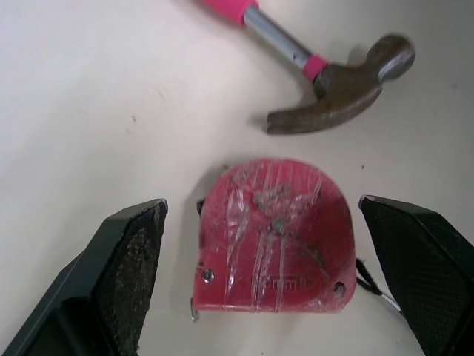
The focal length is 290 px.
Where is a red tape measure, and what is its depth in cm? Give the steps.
Pixel: (275, 236)
Endpoints: (199, 234), (353, 236)
Apparent size = √((353 − 199)² + (236 − 234)²) = 154 px
Actual size ≈ 5.1 cm
Depth = focal length × actual size ÷ apparent size = 290 × 5.1 ÷ 154 = 9.6 cm
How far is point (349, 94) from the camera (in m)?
0.121
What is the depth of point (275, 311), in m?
0.090
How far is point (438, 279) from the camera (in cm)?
6.5
